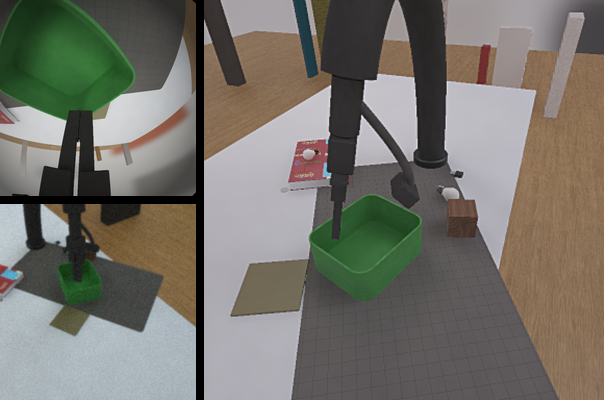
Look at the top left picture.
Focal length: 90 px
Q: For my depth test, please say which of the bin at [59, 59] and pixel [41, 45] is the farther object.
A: bin at [59, 59]
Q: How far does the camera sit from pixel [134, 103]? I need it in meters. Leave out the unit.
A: 0.284
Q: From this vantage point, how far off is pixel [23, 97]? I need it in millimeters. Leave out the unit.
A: 100
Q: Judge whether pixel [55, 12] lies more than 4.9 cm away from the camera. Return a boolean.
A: true
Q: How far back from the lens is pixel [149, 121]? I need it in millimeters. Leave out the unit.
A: 489
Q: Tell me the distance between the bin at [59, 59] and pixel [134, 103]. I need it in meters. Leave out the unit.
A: 0.256
